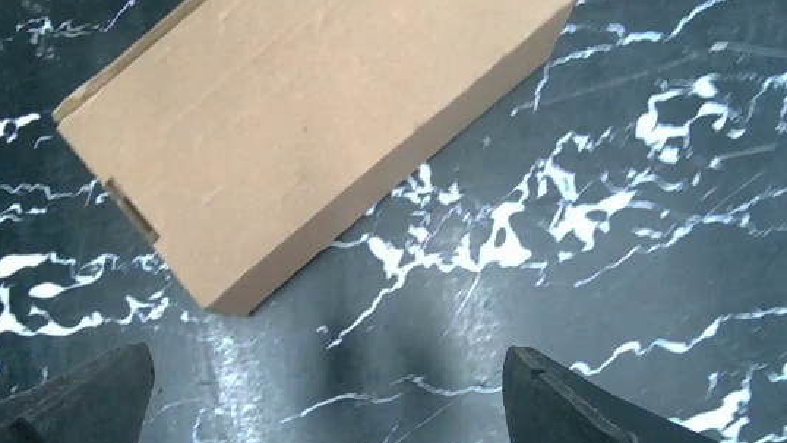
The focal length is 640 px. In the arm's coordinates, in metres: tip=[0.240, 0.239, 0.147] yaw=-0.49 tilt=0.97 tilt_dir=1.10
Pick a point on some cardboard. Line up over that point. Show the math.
Cardboard: at (360, 32)
Going straight down, the gripper lands at: (343, 353)
Error right in the picture ≈ 0.009 m
Error up in the picture ≈ 0.118 m
Picture right, in the arm's axes = (cos(yaw), sin(yaw)) = (cos(-0.49), sin(-0.49)) = (0.882, -0.471)
Picture up, in the arm's axes = (-sin(yaw), cos(yaw)) = (0.471, 0.882)
Move = error right × picture right + error up × picture up = 0.009 × (0.882, -0.471) + 0.118 × (0.471, 0.882) = (0.064, 0.100) m
Target = tip + move = (0.240, 0.239) + (0.064, 0.100) = (0.304, 0.339) m
Distance to move = √(0.064² + 0.100²) = 0.119 m
Lined up before the move (within 0.02 m)? 0.119 ≥ 0.02, so no
